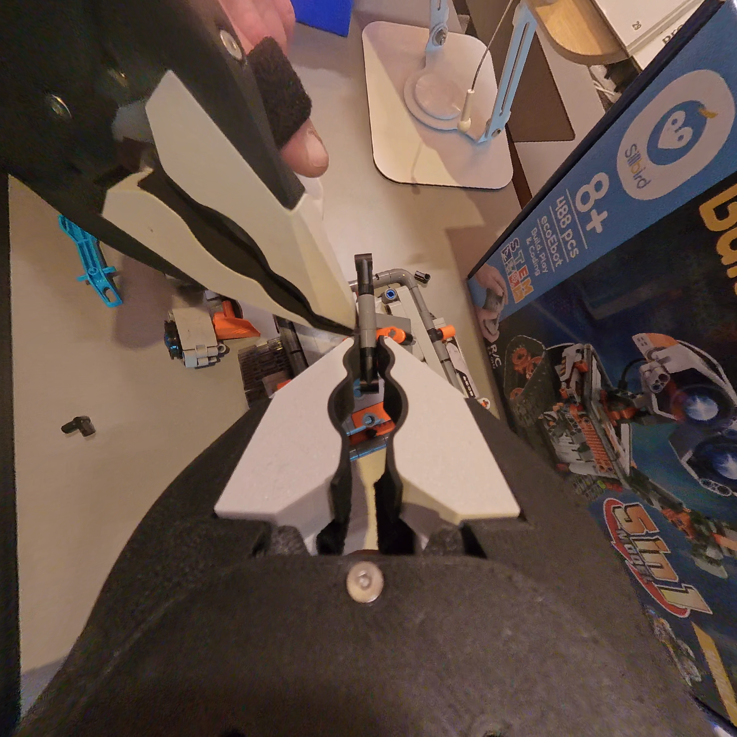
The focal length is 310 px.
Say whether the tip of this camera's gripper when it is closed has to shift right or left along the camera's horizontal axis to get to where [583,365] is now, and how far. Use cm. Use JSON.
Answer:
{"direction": "right", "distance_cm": 14.0}

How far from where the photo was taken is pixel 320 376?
10.3cm

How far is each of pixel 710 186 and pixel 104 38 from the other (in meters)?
0.210

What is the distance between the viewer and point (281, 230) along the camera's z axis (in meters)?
0.104

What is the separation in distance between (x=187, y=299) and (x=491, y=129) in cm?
36.4

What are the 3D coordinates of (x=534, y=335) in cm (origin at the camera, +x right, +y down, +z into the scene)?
(13.0, -2.6, 24.2)

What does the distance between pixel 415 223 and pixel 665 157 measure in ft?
0.721

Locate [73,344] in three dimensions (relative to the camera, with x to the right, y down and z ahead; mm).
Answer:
(-241, -20, 253)

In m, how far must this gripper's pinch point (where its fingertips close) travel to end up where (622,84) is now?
0.802

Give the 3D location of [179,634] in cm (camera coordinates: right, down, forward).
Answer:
(-2.7, 3.8, 4.4)

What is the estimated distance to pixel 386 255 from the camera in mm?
321

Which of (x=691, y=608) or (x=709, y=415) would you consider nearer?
(x=709, y=415)

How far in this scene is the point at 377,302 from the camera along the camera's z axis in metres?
0.188

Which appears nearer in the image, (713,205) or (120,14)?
(120,14)

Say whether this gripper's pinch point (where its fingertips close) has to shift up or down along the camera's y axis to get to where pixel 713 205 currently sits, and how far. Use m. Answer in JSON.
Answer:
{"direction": "up", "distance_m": 0.052}

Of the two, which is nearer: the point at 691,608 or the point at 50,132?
the point at 50,132

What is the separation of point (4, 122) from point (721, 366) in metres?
0.268

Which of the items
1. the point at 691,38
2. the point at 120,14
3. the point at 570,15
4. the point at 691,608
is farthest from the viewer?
the point at 570,15

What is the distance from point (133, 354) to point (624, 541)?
0.385 m

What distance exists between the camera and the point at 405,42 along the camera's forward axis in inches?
14.93

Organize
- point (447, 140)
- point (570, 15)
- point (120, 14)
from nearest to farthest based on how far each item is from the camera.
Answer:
1. point (120, 14)
2. point (570, 15)
3. point (447, 140)

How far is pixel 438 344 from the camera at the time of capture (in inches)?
7.31

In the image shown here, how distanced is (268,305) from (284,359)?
0.288 feet

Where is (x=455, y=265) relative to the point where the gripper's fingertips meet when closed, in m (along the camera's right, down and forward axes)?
(0.093, -0.095, 0.180)

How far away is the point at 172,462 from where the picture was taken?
24.8 cm

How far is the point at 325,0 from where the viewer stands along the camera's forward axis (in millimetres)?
336

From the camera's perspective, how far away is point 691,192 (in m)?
0.133
